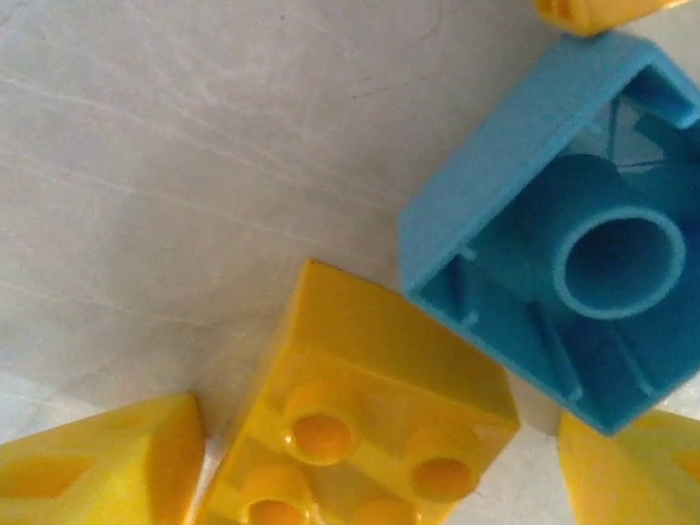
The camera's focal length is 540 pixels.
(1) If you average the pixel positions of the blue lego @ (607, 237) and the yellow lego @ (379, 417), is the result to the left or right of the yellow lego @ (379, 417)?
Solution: right
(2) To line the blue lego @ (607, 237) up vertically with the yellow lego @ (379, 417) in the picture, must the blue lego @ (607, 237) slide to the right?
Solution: no
